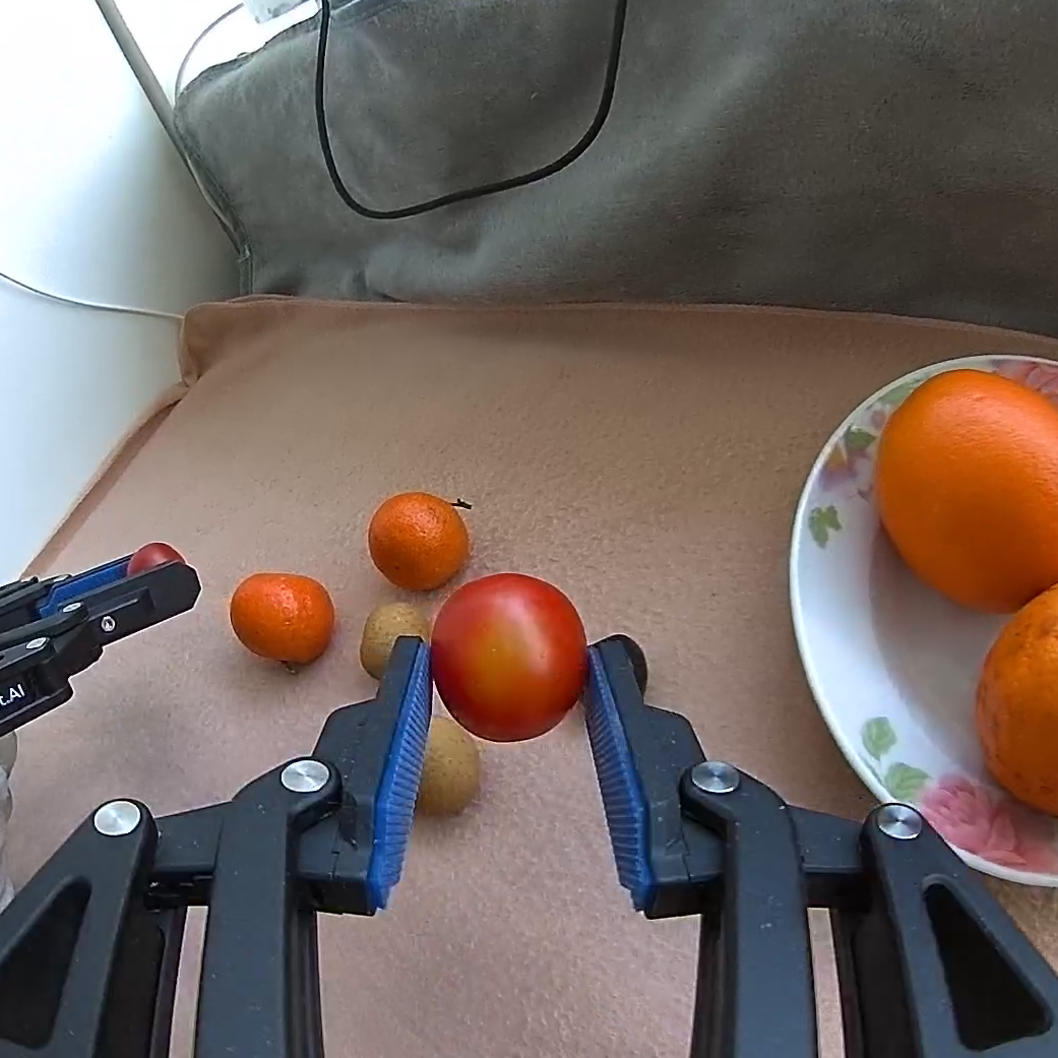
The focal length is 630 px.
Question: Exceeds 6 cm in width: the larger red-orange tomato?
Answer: nope

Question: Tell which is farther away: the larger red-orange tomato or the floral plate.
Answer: the floral plate

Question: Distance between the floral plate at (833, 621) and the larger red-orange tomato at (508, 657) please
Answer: ~10 cm

